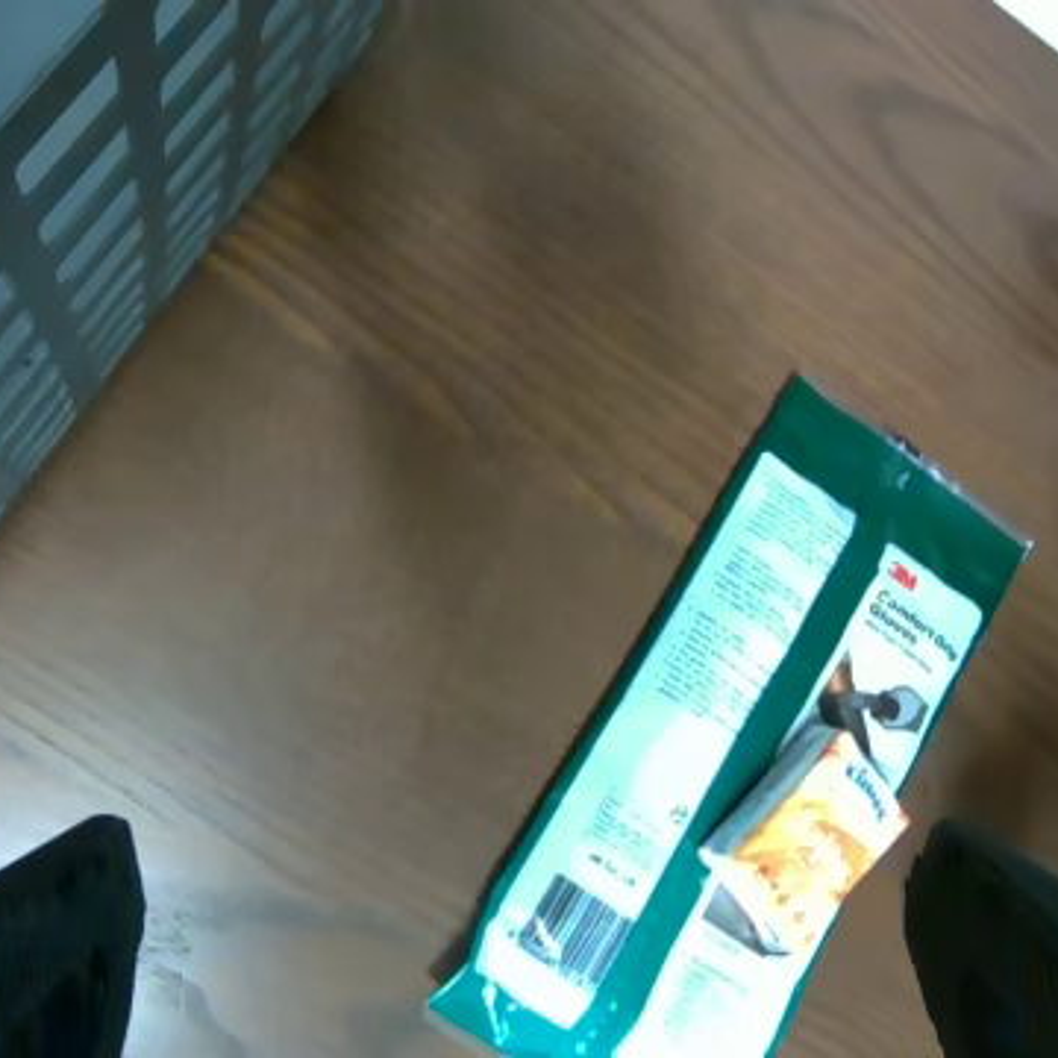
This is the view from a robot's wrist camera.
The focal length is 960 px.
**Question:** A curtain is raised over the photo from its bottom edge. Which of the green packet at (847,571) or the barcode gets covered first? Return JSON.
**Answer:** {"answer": "the barcode"}

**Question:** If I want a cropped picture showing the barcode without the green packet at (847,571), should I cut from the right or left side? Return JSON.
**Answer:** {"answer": "right"}

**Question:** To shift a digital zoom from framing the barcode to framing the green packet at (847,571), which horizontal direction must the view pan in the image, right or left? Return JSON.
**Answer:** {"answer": "right"}

